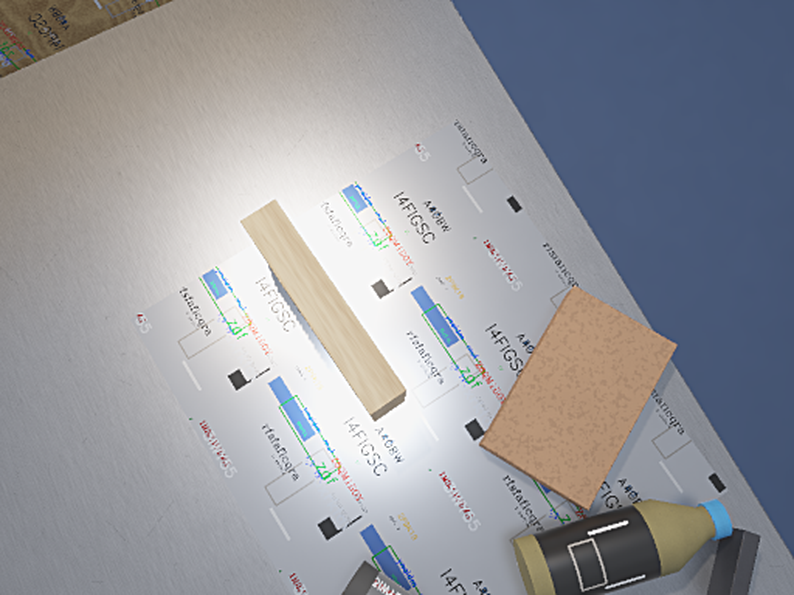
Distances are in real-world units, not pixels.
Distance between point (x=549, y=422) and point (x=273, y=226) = 279 millimeters
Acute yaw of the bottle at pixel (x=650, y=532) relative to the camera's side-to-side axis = 16 deg
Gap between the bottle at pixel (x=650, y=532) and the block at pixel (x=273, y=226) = 145 millimeters
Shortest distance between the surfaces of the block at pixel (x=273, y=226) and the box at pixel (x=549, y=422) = 74 millimeters
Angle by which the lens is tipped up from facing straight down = 13 deg
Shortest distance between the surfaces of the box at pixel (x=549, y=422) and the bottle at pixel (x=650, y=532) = 5 millimeters
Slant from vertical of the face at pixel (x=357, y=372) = 90 deg
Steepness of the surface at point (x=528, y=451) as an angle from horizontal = 0 deg
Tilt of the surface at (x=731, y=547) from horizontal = 90 deg
